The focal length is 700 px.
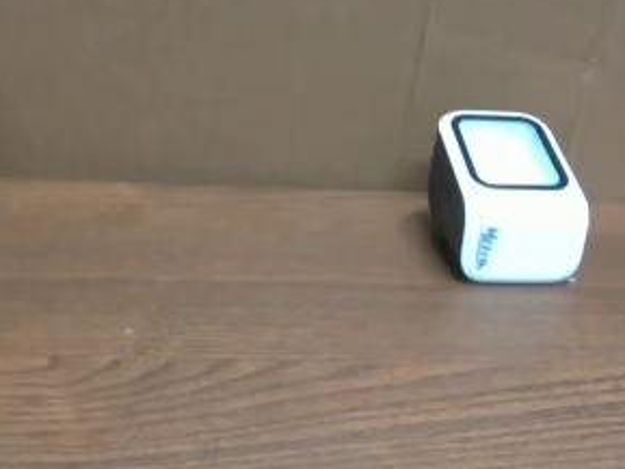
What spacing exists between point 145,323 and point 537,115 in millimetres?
398

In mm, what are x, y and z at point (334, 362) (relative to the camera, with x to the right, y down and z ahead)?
(12, 74, 407)

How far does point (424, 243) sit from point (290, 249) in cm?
10.8

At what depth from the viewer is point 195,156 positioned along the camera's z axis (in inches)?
24.38

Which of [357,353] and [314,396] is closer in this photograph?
[314,396]

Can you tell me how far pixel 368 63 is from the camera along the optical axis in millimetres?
600

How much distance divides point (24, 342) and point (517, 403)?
28.1 centimetres

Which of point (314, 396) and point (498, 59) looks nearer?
point (314, 396)

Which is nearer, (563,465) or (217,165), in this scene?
(563,465)

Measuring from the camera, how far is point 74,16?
558 mm

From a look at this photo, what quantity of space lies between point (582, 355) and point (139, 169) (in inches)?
15.31

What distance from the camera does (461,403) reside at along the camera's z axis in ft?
1.267

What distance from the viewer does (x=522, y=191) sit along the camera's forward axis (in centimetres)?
49.8

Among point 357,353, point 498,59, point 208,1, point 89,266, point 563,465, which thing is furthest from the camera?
point 498,59

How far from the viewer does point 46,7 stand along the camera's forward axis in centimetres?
55.3

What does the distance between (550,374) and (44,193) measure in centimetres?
41.5

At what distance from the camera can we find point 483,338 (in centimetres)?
44.6

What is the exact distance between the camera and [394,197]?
24.93 inches

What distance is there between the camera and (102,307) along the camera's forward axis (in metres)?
0.434

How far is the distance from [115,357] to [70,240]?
5.98 inches

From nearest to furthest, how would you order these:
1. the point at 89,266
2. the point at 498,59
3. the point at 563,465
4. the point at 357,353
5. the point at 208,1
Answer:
the point at 563,465, the point at 357,353, the point at 89,266, the point at 208,1, the point at 498,59

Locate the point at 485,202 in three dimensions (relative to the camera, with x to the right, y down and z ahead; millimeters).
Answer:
(116, -21, 488)

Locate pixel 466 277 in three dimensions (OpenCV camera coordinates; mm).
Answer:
(107, 31, 507)
